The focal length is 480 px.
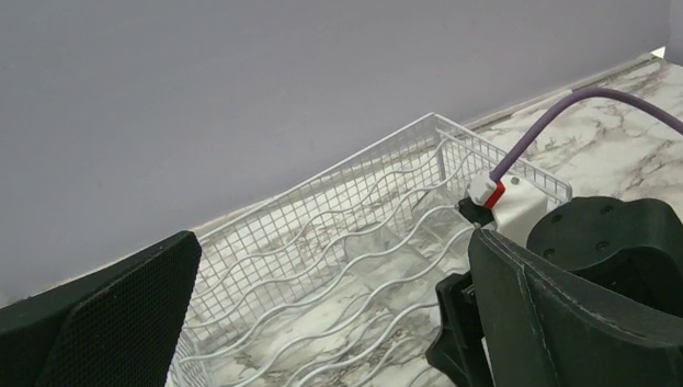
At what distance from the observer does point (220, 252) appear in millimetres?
696

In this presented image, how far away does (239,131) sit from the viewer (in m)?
0.696

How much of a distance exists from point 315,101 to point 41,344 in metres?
0.647

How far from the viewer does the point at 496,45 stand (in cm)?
73.8

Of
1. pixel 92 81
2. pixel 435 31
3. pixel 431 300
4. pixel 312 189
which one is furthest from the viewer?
pixel 312 189

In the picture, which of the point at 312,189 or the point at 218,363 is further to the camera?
the point at 312,189

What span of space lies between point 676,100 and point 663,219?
2.057 feet

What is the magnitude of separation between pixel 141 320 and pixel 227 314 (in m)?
0.501

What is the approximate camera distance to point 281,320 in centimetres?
57.2

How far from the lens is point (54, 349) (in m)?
0.079

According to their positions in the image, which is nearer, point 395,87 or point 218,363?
point 218,363

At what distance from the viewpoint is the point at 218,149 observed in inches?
27.67

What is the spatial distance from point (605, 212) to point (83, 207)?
2.229ft

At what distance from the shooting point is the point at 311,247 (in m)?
0.657

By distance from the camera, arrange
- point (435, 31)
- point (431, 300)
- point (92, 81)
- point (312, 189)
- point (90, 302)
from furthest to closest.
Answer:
point (312, 189) → point (435, 31) → point (92, 81) → point (431, 300) → point (90, 302)

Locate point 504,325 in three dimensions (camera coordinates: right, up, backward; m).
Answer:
(0.041, -0.033, -0.119)

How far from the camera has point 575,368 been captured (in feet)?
0.269

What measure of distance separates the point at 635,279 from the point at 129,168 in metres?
0.640

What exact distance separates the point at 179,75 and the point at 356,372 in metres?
0.431

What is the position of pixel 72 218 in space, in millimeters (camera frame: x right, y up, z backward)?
(-389, -36, -697)

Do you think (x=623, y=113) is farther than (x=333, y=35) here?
Yes

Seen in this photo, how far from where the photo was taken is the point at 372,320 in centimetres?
53.8

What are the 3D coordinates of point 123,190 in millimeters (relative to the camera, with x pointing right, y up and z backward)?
(-316, 5, -697)
